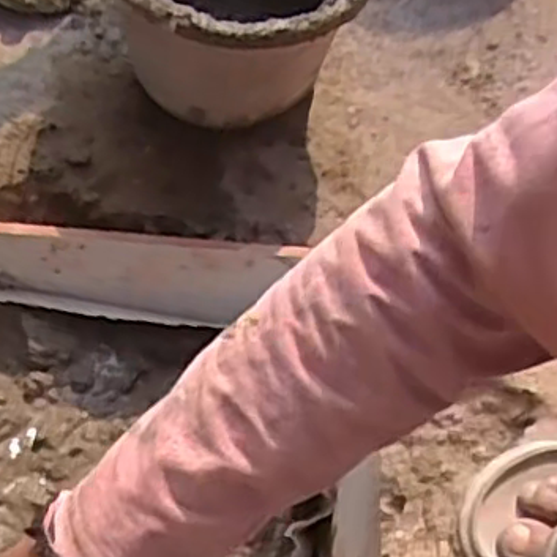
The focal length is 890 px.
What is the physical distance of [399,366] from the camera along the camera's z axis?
37.7 cm

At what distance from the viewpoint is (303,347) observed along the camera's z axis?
0.375 m

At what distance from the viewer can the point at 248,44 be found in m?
0.584

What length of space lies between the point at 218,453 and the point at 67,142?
404 millimetres

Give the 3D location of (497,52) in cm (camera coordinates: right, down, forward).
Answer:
(19.7, -20.4, 80.7)

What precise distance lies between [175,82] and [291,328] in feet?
1.086

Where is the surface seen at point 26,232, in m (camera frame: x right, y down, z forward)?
(-0.186, -0.034, 0.647)

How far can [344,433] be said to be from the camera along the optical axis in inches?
15.36

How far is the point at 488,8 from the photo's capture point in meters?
0.844

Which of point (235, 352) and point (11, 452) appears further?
point (11, 452)

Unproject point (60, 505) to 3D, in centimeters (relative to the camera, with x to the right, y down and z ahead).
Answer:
(-10.3, 10.7, 42.3)

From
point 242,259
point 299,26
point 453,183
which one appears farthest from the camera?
point 242,259

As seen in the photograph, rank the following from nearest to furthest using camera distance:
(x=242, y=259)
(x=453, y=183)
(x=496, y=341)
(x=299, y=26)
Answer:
(x=453, y=183)
(x=496, y=341)
(x=299, y=26)
(x=242, y=259)

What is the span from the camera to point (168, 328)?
0.681 metres

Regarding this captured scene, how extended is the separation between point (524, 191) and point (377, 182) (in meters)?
0.394

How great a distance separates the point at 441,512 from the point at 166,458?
12.05 inches

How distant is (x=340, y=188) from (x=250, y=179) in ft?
0.235

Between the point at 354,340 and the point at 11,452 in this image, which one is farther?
the point at 11,452

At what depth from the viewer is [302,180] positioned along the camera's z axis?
71.3 cm

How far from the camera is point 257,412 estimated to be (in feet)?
1.255

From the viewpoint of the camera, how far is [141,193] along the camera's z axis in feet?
2.265

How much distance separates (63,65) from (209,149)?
15.6 centimetres

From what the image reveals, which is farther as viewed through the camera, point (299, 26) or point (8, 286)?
point (8, 286)
